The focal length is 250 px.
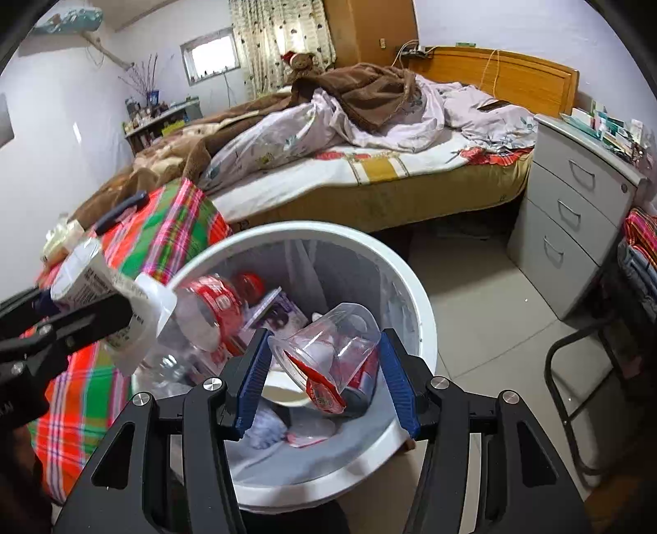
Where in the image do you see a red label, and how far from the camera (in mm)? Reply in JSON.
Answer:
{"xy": [213, 308], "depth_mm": 181}

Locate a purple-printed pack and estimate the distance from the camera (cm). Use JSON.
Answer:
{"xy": [275, 312], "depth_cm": 24.9}

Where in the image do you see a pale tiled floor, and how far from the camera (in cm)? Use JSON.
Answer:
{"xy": [485, 320], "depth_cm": 65.3}

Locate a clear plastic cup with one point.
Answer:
(332, 345)

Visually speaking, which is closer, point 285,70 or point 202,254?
point 202,254

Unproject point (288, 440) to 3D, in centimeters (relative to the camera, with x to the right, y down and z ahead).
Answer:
(-3.0, 15.2, 19.0)

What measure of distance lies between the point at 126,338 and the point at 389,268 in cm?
18.4

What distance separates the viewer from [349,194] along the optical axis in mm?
584

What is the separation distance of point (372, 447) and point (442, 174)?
660mm

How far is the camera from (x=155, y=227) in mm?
328

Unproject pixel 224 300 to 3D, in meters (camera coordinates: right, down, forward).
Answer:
(-0.077, 0.023, 0.190)

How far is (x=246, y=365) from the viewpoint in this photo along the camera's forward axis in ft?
0.286

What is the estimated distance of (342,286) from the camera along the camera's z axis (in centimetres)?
26.1

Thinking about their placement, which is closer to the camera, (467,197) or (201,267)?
(201,267)

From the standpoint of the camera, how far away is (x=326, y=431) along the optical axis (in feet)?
0.614

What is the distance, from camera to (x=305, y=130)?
2.106ft

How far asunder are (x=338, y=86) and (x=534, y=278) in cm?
97.1

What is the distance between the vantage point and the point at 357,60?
4.635 ft

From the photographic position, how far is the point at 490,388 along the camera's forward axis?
1.679 feet

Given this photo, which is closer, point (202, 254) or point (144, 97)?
point (202, 254)

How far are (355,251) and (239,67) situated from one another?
2.707m
